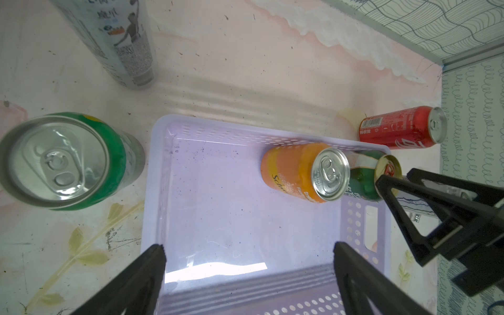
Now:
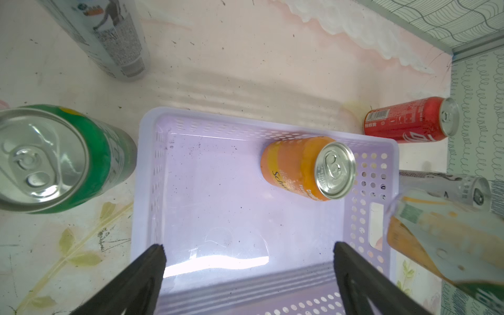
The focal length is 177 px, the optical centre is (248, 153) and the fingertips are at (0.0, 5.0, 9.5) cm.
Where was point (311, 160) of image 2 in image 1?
[308, 164]
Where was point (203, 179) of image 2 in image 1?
[206, 182]
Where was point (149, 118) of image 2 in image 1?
[160, 125]
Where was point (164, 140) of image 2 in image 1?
[170, 145]
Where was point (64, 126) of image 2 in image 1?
[88, 131]
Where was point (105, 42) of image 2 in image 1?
[122, 56]
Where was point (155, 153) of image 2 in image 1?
[164, 157]
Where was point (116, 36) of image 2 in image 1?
[132, 51]
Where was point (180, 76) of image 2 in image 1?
[186, 85]
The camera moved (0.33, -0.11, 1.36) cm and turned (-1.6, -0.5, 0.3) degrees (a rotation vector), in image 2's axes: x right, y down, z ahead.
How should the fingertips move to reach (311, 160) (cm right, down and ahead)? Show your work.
In image 1: (308, 164)
Lens distortion: small
Without the rotation = (308, 164) rotated by (1.6, 0.5, -0.3) degrees = (310, 159)
Shift in x = 310 - 311 = -1 px, too small to triangulate
Estimated depth ≈ 17.0 cm
Right of the camera = (x - centre x) · depth / focal length = (311 - 248) · 17.0 / 177 = 6.1 cm
Down from the camera = (y - centre y) · depth / focal length = (160 - 153) · 17.0 / 177 = 0.7 cm
From the fingertips = (right, down, depth) - fingertips = (6.1, 0.7, 17.0) - (0.0, 5.0, 9.5) = (6.1, -4.3, 7.5) cm
If I closed now, would that point be between the fingertips? no
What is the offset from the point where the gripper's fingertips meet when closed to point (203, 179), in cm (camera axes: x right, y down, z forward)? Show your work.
In image 1: (206, 182)
Lens distortion: small
Without the rotation = (206, 182) rotated by (1.6, 0.5, -0.3) degrees = (208, 177)
Shift in x = 208 - 203 = 5 px, too small to triangulate
Estimated depth ≈ 24.1 cm
Right of the camera ≈ -6.2 cm
Down from the camera ≈ 3.3 cm
From the fingertips = (right, down, depth) - fingertips = (-6.2, 3.3, 24.1) - (0.0, 5.0, 9.5) = (-6.2, -1.7, 14.6) cm
If I closed now, would that point be between the fingertips? no
